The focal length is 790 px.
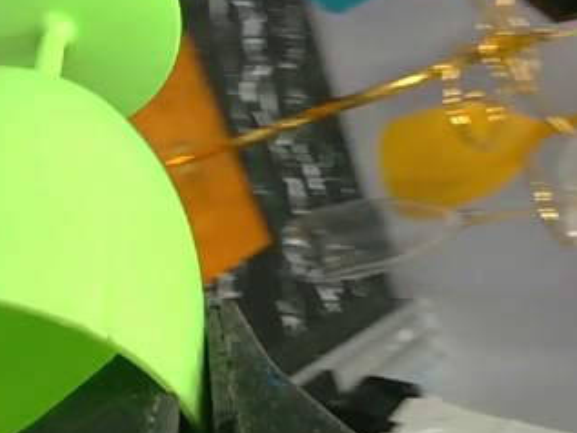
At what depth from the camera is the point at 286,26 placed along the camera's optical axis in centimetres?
85.8

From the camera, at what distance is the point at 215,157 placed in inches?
28.13

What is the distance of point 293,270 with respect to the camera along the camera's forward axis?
799 millimetres

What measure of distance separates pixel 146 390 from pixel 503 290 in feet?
2.729

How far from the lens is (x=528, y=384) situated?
0.899 metres

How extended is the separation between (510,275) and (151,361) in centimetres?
82.4

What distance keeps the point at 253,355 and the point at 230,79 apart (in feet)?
2.253

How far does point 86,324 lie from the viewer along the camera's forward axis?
0.084 m

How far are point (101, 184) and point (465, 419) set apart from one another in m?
0.556

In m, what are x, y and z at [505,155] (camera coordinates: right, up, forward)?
(0.153, 0.044, 0.582)

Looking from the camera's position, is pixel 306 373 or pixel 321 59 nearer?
pixel 306 373

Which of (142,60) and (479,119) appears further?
(479,119)

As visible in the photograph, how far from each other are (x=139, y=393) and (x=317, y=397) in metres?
0.714

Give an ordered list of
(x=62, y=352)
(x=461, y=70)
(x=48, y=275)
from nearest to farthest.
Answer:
(x=48, y=275)
(x=62, y=352)
(x=461, y=70)

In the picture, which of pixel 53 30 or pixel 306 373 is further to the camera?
pixel 306 373

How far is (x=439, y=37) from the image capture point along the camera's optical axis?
0.836m

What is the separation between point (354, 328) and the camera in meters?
0.860

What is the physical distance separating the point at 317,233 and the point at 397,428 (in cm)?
16.4

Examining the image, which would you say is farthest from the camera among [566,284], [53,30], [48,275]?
[566,284]

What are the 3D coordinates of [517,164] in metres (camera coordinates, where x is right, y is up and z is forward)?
(0.163, 0.037, 0.586)

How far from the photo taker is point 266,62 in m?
0.820

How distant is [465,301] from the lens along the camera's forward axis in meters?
0.921

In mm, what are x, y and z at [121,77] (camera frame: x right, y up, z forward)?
(-52, 43, 239)
